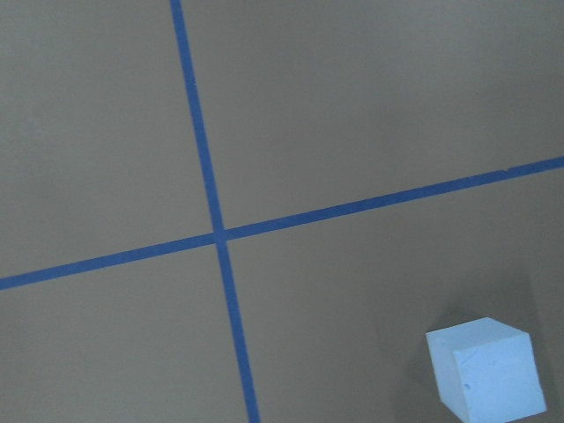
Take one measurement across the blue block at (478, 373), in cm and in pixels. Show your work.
Physical size ≈ 8.1 cm
Endpoints: (437, 383), (534, 360)
Apparent size = √((534 − 437)² + (383 − 360)²) = 100 px
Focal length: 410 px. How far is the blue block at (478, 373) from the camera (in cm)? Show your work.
Depth = focal length × physical size / apparent size = 410 × 8.1 / 100 = 33.2 cm
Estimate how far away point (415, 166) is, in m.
0.374
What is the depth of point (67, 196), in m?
0.364
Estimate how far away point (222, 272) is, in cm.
36.4
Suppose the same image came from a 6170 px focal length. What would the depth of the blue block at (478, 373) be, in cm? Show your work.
Depth = focal length × physical size / apparent size = 6170 × 8.1 / 100 = 499.8 cm
